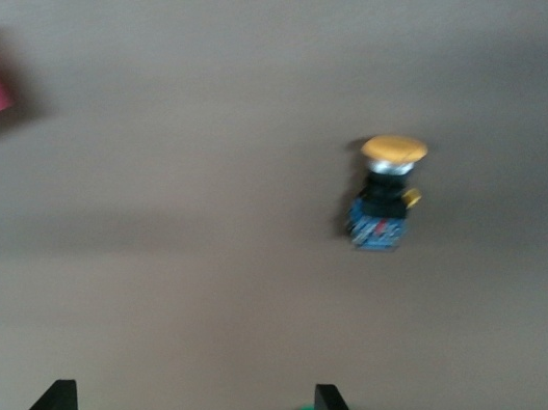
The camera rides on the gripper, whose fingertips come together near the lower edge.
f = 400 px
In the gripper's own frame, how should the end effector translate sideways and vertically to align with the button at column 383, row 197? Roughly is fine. 12 centimeters to the right / 9 centimeters up.
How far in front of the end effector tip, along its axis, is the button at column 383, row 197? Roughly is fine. 13 centimeters.
